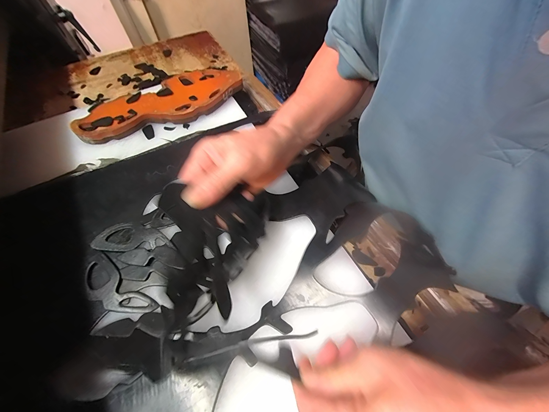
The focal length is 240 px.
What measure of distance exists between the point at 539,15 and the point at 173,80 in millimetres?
492

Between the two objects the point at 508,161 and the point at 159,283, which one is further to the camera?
the point at 159,283

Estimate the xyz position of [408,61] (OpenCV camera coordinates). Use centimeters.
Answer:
(11.4, -12.3, 20.5)

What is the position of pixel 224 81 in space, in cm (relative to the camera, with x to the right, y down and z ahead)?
(-9.4, -23.6, 45.6)

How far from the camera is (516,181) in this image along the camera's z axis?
169mm

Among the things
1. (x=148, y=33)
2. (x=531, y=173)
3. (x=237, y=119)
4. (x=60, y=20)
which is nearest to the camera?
(x=531, y=173)

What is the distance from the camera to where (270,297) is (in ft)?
0.900

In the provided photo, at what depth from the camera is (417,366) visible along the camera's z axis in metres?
0.175

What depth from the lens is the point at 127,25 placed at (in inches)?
45.24

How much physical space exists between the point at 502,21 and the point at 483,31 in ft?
0.034

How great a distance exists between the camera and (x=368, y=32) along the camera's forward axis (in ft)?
0.876

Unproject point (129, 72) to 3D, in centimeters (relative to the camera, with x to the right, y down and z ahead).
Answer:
(-34.2, -31.5, 57.0)

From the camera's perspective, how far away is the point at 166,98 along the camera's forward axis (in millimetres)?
437

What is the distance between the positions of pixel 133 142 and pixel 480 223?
0.486 meters

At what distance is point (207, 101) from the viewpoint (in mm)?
435

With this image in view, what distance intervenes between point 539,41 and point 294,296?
26.1cm

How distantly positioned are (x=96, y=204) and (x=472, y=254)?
471 mm

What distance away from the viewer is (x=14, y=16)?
22.44 inches

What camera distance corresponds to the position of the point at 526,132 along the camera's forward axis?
145mm

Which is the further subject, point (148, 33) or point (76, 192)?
point (148, 33)

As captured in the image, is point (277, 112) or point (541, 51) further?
point (277, 112)

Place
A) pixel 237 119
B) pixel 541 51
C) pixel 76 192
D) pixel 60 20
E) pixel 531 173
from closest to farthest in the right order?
1. pixel 541 51
2. pixel 531 173
3. pixel 76 192
4. pixel 237 119
5. pixel 60 20

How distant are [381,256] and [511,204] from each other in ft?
0.550
